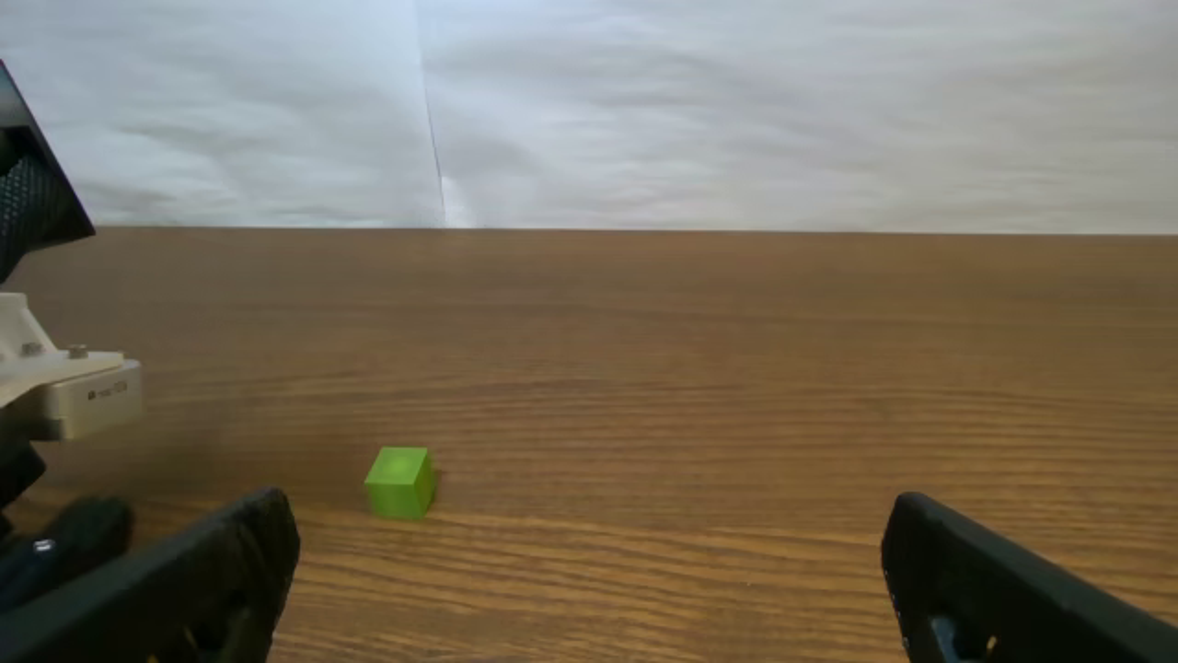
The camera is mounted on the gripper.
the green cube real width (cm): 3.4
